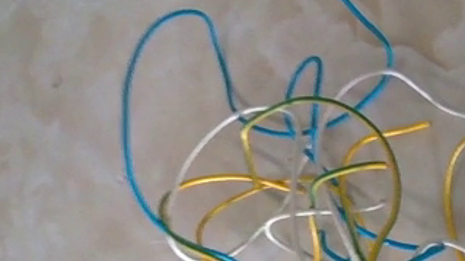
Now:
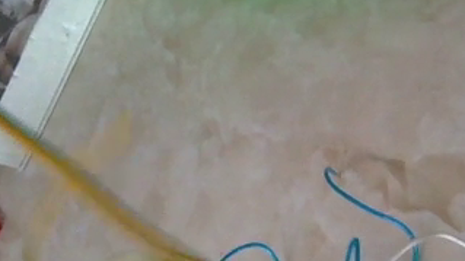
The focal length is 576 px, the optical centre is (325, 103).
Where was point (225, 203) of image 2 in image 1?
[132, 29]
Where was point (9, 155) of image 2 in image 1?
out of view
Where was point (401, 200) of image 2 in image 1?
[373, 33]
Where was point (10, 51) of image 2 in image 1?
out of view
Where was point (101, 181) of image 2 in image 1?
out of view
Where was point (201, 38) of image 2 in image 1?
out of view
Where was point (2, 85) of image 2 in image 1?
out of view
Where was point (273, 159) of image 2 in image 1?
out of view
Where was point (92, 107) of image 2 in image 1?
out of view
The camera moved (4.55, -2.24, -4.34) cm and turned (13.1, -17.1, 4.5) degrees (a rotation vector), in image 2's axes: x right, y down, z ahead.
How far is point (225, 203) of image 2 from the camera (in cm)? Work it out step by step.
In image 1: (132, 29)
Lens distortion: small
With the camera's turn undone = (132, 29) rotated by (-13.1, 17.1, -4.5) degrees = (311, 171)
Disparity in x = 311 − 225 = 86 px
Pixels from centre = 311 − 325 = -14 px
Depth = (focal length × move right − pixels from centre × move ahead) ÷ disparity = (576 × 4.55 − (-14) × (-4.34)) ÷ 86 = (2620.8 − 60.76) ÷ 86 = 2560.04 ÷ 86 = 29.8 cm
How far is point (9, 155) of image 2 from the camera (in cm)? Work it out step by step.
In image 1: out of view, so can't triangulate
Depth ≈ 45.1 cm
